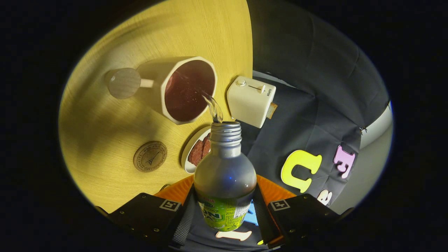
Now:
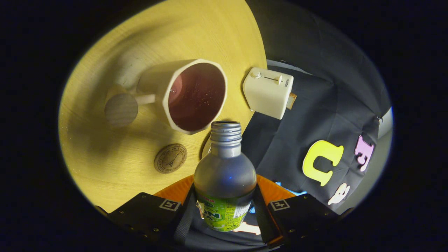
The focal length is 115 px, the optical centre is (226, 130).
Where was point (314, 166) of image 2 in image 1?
[292, 174]
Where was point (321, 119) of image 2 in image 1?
[300, 130]
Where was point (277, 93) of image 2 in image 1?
[258, 101]
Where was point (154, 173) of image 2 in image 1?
[132, 169]
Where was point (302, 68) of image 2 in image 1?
[285, 80]
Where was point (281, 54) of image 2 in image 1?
[267, 65]
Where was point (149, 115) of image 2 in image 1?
[137, 107]
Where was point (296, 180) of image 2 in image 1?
hidden
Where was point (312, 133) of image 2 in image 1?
[290, 143]
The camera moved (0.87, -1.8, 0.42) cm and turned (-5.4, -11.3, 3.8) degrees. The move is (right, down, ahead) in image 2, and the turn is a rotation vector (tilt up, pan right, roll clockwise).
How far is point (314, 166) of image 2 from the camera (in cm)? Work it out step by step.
Same point in image 1: (292, 174)
Lens distortion: too large to triangulate
Depth ~ 55.0 cm
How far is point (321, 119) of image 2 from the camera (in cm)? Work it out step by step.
Same point in image 1: (300, 130)
Lens distortion: too large to triangulate
Depth ~ 59.6 cm
